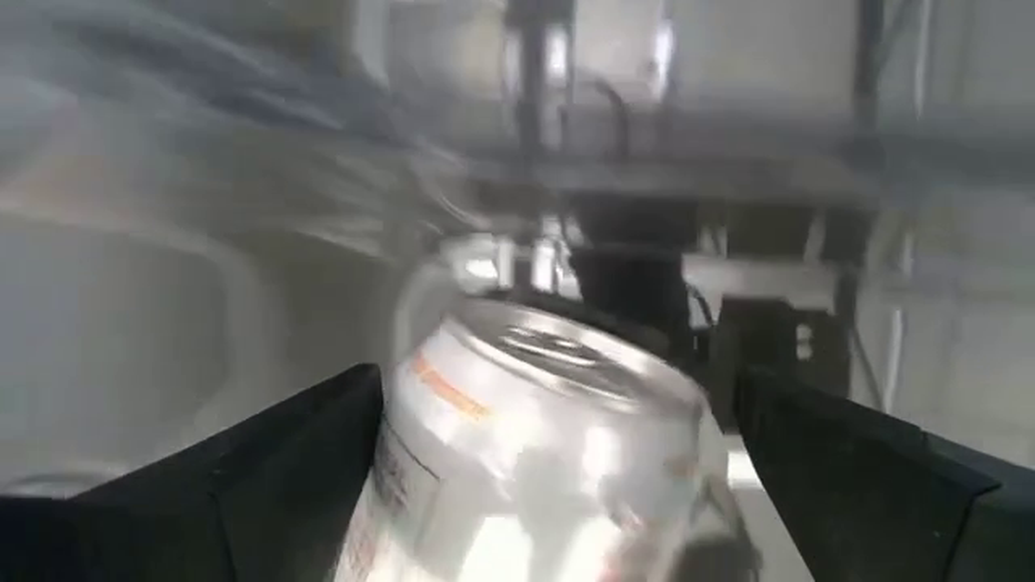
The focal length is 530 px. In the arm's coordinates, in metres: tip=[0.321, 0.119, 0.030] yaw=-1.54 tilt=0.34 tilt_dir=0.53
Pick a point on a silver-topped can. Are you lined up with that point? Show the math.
Silver-topped can: at (534, 445)
Spot straight below the gripper: (570, 388)
Error right in the picture ≈ -0.004 m
Error up in the picture ≈ -0.005 m
Picture right, in the arm's axes = (cos(yaw), sin(yaw)) = (cos(-1.54), sin(-1.54)) = (0.031, -1.000)
Picture up, in the arm's axes = (-sin(yaw), cos(yaw)) = (1.000, 0.031)
Move = error right × picture right + error up × picture up = -0.004 × (0.031, -1.000) + (-0.005) × (1.000, 0.031) = (-0.005, 0.004) m
New position = tip + move = (0.321, 0.119) + (-0.005, 0.004) = (0.316, 0.123) m
Length of the move = √((-0.005)² + 0.004²) = 0.006 m
Lined up (within 0.02 m)? 0.006 < 0.02, so yes
